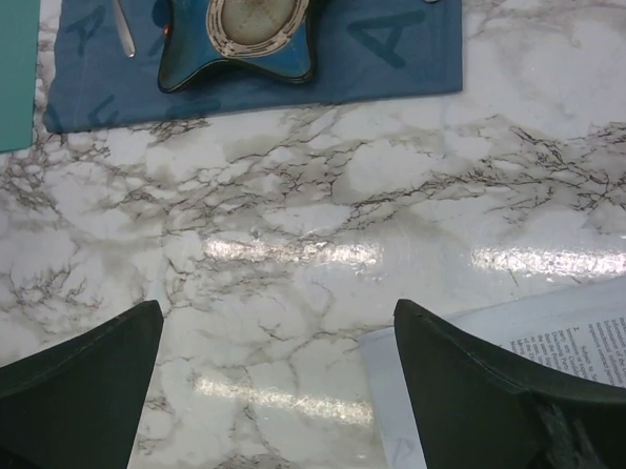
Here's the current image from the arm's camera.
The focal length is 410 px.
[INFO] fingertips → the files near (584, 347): 230 mm
